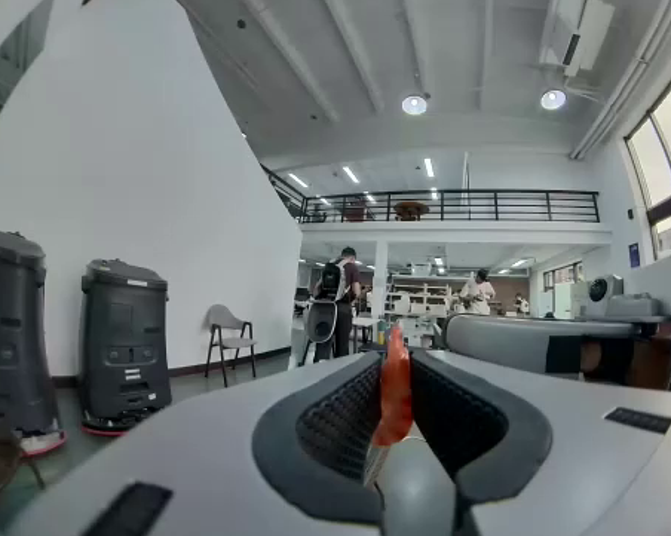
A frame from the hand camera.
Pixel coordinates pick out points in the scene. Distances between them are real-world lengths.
[request] Please determine how far apart the spot at pixel (281, 86) and the spot at pixel (293, 275) are.
[reply] That's roughly 4.77 metres.
[request] Please determine how far apart the spot at pixel (251, 256) and the spot at pixel (196, 213) are.
[reply] That's roughly 0.91 metres.
[request] Please determine how far apart the spot at pixel (404, 309) and the spot at pixel (388, 77) are.
[reply] That's roughly 5.48 metres.
[request] By what amount is the spot at pixel (281, 86) deeper than the spot at pixel (251, 256)?
[reply] The spot at pixel (281, 86) is farther by 1.77 metres.
[request] Depth ordering question: the spot at pixel (388, 77) in front of the spot at pixel (196, 213) relative to the camera? True or false?
[reply] false
